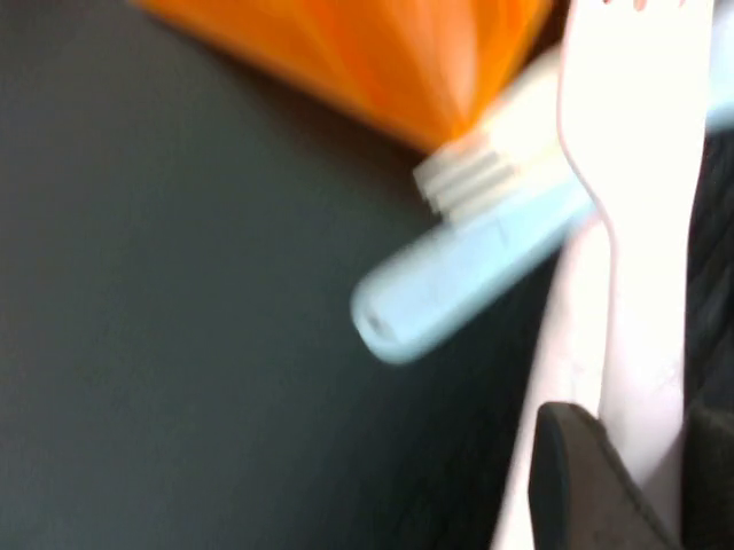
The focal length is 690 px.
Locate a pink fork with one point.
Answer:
[637, 172]

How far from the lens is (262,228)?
24.7 centimetres

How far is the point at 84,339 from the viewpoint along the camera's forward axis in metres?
0.265

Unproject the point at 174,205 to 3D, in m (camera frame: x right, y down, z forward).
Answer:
(-0.070, -0.030, 0.260)

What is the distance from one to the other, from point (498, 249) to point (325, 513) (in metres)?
0.102

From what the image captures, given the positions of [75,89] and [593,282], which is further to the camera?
[75,89]

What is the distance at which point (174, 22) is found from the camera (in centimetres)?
27.6

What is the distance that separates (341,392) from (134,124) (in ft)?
0.440

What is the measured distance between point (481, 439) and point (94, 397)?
14.4 cm

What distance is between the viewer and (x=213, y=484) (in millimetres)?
239

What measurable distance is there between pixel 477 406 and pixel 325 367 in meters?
0.052

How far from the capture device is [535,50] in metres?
0.233

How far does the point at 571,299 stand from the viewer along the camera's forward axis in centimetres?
21.0

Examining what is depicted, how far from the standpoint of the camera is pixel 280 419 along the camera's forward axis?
0.235 m

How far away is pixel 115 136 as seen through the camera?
0.895ft

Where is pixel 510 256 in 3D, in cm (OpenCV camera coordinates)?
(4.7, -0.9, 21.9)
